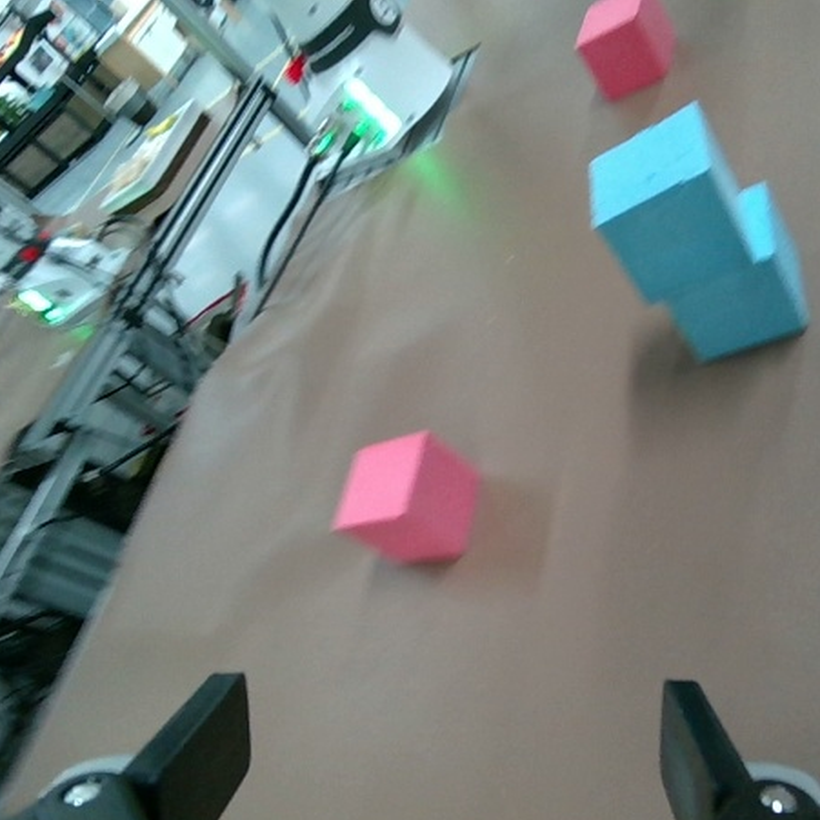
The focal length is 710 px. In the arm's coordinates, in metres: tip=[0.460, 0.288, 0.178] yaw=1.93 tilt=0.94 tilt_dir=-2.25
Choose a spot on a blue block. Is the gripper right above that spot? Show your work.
Blue block: pixel (662, 188)
Where the gripper would land: (736, 804)
Offset right in the picture ≈ 0.060 m (measured in the arm's xy plane; from this camera angle, the point appears left of the landing spot)
Offset up in the picture ≈ 0.229 m
Picture right, in the arm's axes = (cos(yaw), sin(yaw)) = (cos(1.93), sin(1.93)) = (-0.352, 0.936)
Picture up, in the arm's axes = (-sin(yaw), cos(yaw)) = (-0.936, -0.352)
Move = offset right · picture right + offset up · picture up = 0.060 · (-0.352, 0.936) + 0.229 · (-0.936, -0.352) = (-0.235, -0.024) m
New position = tip + move = (0.460, 0.288) + (-0.235, -0.024) = (0.225, 0.264) m
Length of the move = √((-0.235)² + (-0.024)²) = 0.236 m
Lined up (within 0.02 m)? 0.236 ≥ 0.02, so no
